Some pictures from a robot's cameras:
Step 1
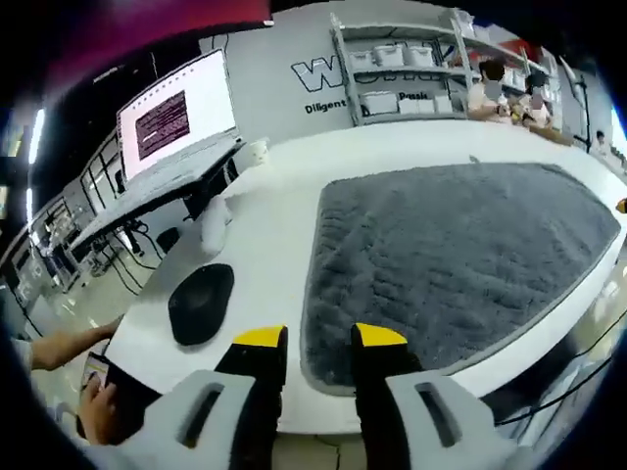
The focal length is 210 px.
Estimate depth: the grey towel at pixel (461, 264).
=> 15.7 centimetres
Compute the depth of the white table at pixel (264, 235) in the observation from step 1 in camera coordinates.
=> 28.3 centimetres
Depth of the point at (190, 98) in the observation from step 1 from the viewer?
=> 31.8 centimetres
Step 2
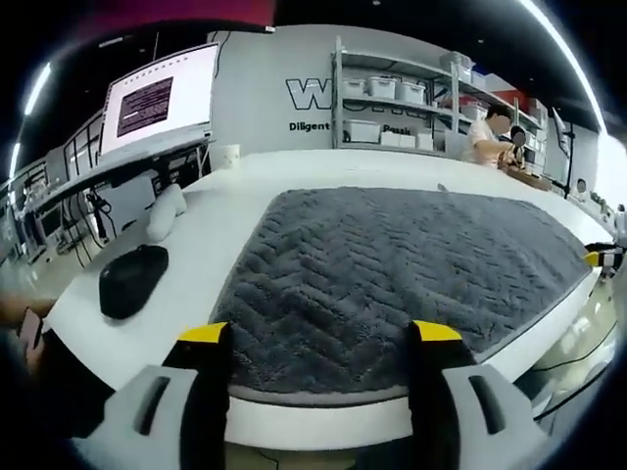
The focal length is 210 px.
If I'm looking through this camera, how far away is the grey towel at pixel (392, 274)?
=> 16.1 centimetres
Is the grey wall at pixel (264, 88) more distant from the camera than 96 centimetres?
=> Yes
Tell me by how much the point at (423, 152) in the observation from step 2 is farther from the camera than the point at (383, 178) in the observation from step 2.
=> 179.8 centimetres
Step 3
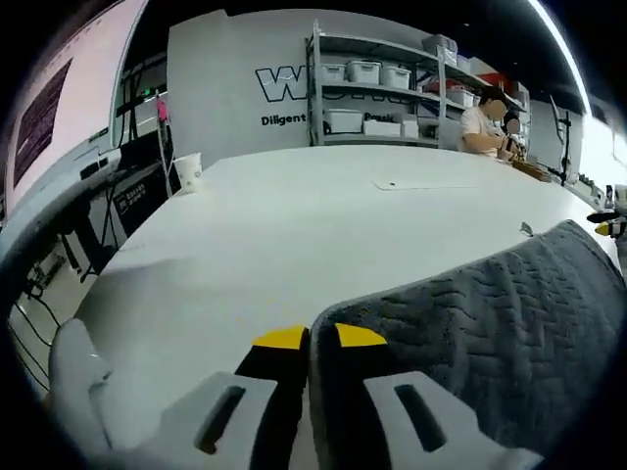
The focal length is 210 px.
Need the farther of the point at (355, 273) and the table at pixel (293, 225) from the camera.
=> The table at pixel (293, 225)
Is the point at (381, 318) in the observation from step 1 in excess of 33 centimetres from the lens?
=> No
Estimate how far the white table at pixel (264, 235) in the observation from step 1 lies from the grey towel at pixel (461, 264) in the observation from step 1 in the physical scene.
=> 24.2 centimetres
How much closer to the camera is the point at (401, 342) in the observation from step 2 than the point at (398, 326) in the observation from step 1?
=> 2.7 centimetres
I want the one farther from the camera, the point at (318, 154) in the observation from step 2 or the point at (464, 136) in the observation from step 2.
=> The point at (464, 136) in the observation from step 2
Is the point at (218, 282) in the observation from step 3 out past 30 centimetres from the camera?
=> No
